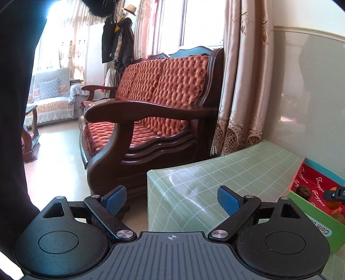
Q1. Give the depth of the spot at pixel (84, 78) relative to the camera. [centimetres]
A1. 255.6 cm

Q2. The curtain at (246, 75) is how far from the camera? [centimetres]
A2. 54.8 cm

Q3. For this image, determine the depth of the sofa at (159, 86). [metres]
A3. 1.074 m

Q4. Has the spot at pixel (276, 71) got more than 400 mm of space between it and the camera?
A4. yes

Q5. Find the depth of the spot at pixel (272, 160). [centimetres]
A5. 43.4 cm

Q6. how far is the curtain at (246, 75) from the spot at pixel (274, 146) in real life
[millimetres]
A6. 304 mm

